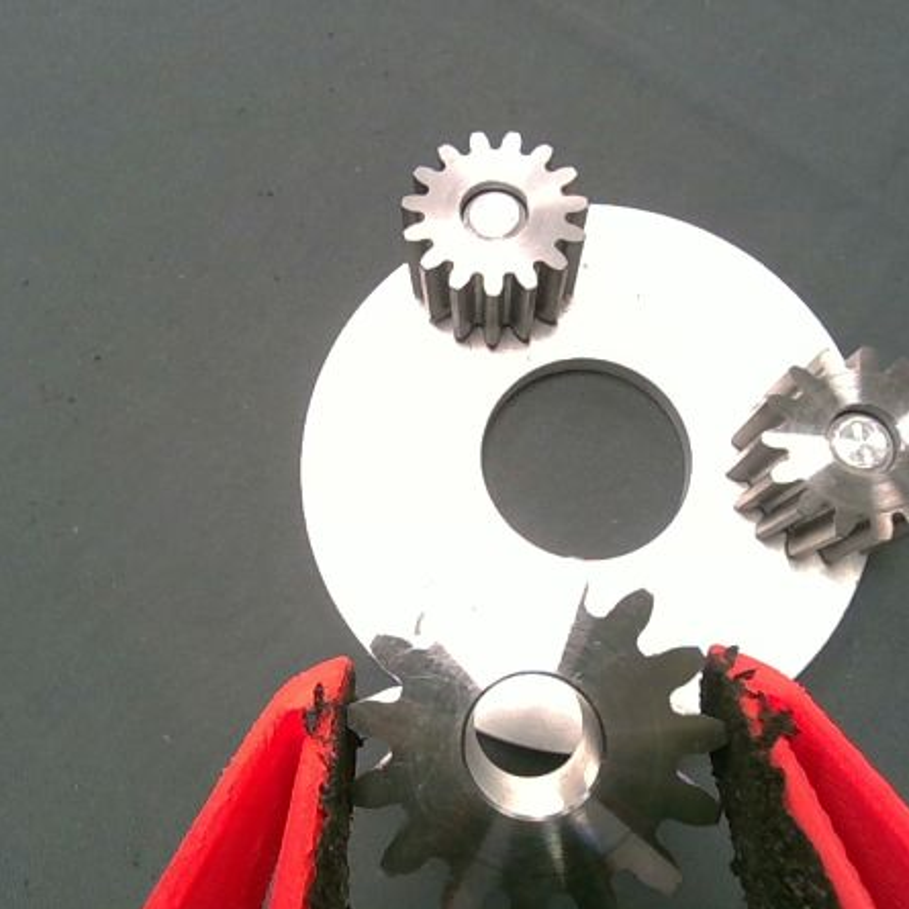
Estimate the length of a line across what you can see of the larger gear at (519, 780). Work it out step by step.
True size ≈ 3.8 cm
Endpoints: (371, 806), (721, 745)
Size in the image = √((721 - 371)² + (806 - 745)²) = 355 px
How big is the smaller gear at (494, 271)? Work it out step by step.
True size ≈ 4.5 cm
Endpoints: (494, 148), (494, 344)
Size in the image = 344 - 148 = 196 px
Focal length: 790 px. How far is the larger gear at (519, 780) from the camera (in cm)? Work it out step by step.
Distance from the camera = focal length · true size / size in the image = 790 · 3.8 / 355 = 8.5 cm
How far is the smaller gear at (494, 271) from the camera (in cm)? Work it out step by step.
Distance from the camera = focal length · true size / size in the image = 790 · 4.5 / 196 = 18.1 cm
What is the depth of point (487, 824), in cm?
8.1
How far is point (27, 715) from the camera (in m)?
0.183
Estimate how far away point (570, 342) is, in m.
0.199
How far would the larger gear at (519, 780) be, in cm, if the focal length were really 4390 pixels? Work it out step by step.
Distance from the camera = focal length · true size / size in the image = 4390 · 3.8 / 355 = 47.0 cm
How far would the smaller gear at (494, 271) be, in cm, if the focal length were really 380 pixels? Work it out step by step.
Distance from the camera = focal length · true size / size in the image = 380 · 4.5 / 196 = 8.7 cm
